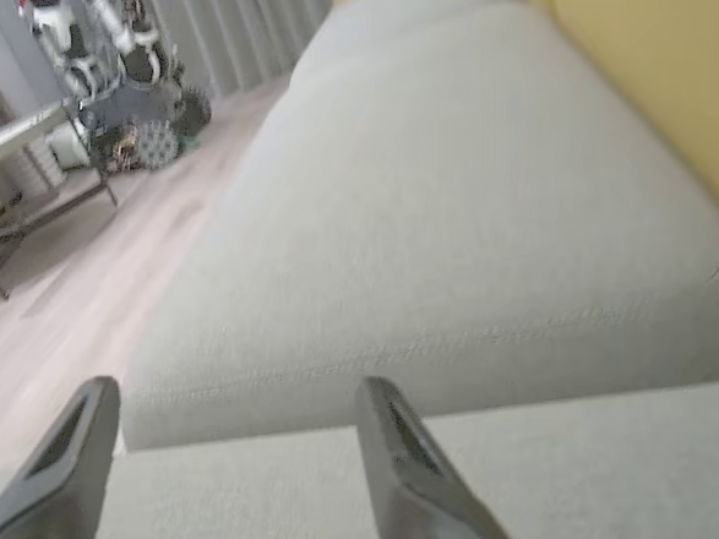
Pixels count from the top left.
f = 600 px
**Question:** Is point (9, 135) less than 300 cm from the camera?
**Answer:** yes

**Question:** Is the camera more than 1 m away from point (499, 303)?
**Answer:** no

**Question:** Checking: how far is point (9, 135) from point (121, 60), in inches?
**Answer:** Roughly 34.2 in in a straight line.

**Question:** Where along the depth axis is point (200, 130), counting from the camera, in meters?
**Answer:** Close to 3.000 m.

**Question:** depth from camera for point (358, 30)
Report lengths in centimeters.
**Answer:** About 166.8 cm from the camera.

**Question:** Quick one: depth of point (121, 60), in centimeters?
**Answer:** Around 268.9 cm.

